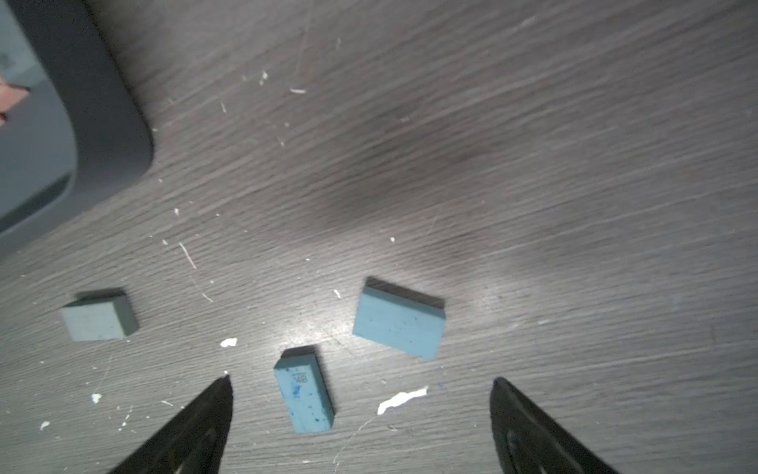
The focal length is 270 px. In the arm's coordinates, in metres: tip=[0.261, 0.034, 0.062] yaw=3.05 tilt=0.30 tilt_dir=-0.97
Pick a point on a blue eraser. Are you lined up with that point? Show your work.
Blue eraser: at (401, 323)
Going straight down, the gripper lands at: (386, 321)
Offset right in the picture ≈ 0.008 m
Offset up in the picture ≈ 0.001 m
Picture right, in the arm's axes = (cos(yaw), sin(yaw)) = (cos(3.05), sin(3.05)) = (-0.996, 0.091)
Picture up, in the arm's axes = (-sin(yaw), cos(yaw)) = (-0.091, -0.996)
Move = offset right * picture right + offset up * picture up = 0.008 * (-0.996, 0.091) + 0.001 * (-0.091, -0.996) = (-0.008, 0.000) m
Target = tip + move = (0.261, 0.034) + (-0.008, 0.000) = (0.253, 0.034) m
Distance to move = sqrt((-0.008)^2 + 0.000^2) = 0.008 m
Lined up (within 0.02 m)? 0.008 < 0.02, so yes
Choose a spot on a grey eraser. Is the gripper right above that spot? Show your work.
Grey eraser: at (98, 320)
Going straight down, the gripper lands at: (386, 321)
Offset right in the picture ≈ -0.192 m
Offset up in the picture ≈ -0.019 m
Picture right, in the arm's axes = (cos(yaw), sin(yaw)) = (cos(3.05), sin(3.05)) = (-0.996, 0.091)
Picture up, in the arm's axes = (-sin(yaw), cos(yaw)) = (-0.091, -0.996)
Move = offset right * picture right + offset up * picture up = -0.192 * (-0.996, 0.091) + (-0.019) * (-0.091, -0.996) = (0.193, 0.001) m
Target = tip + move = (0.261, 0.034) + (0.193, 0.001) = (0.454, 0.035) m
Distance to move = sqrt(0.193^2 + 0.001^2) = 0.193 m
Lined up (within 0.02 m)? 0.193 >= 0.02, so no
